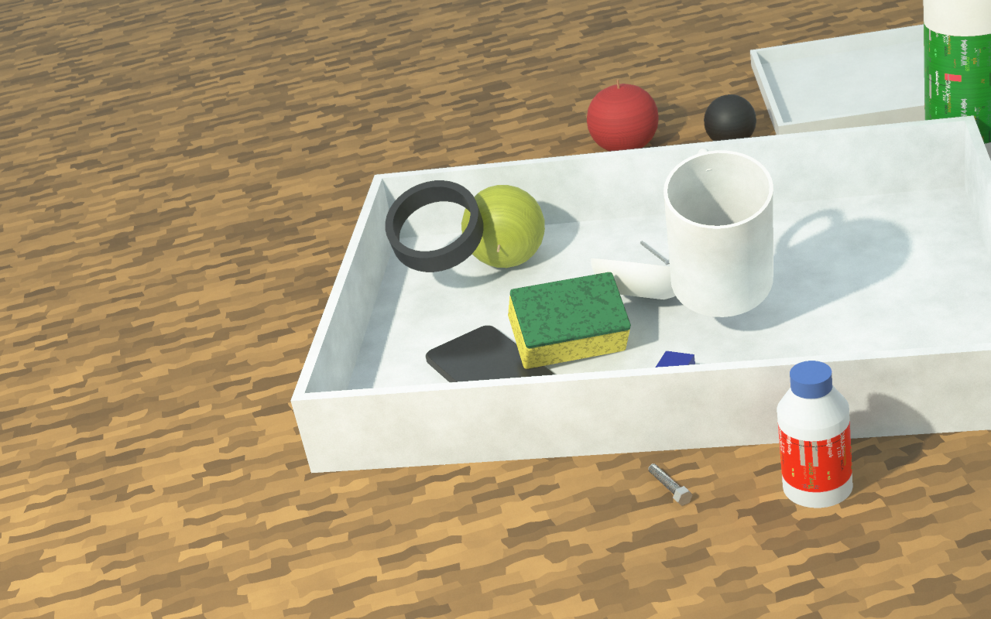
Camera distance of the bottle near <814, 438> (feet)?
=> 3.6 ft.
Depth of the mug near <723, 253> from the viewer (feet)?
=> 4.0 ft.
The spot at pixel <102, 610> vs the bowl near <637, 278>, which is nearer the lens?
=> The spot at pixel <102, 610>.
